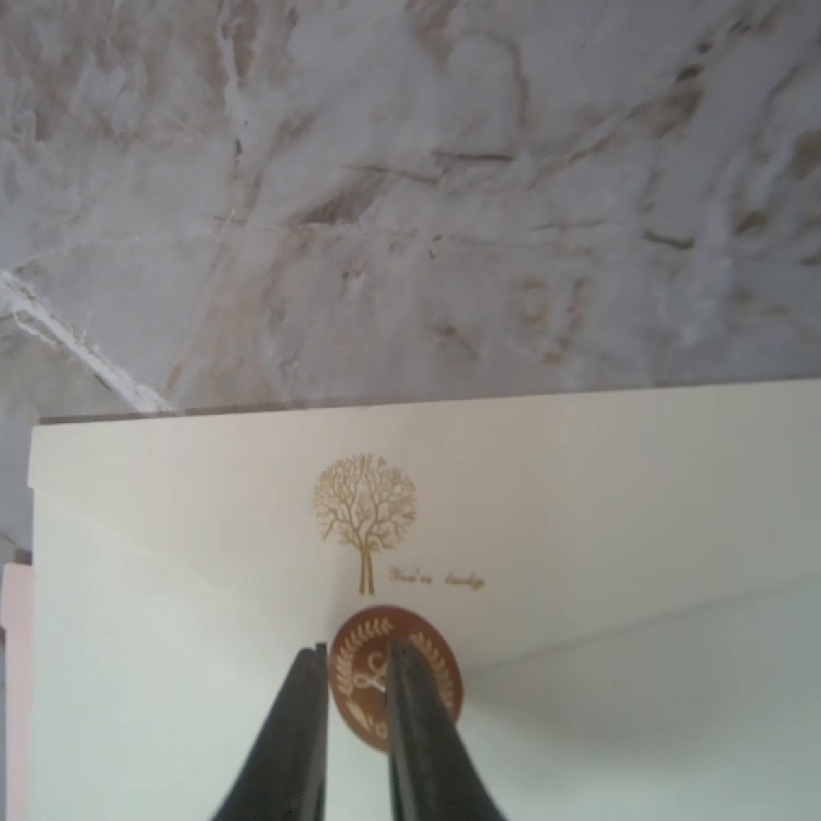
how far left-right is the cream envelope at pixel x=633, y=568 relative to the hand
0.052 metres right

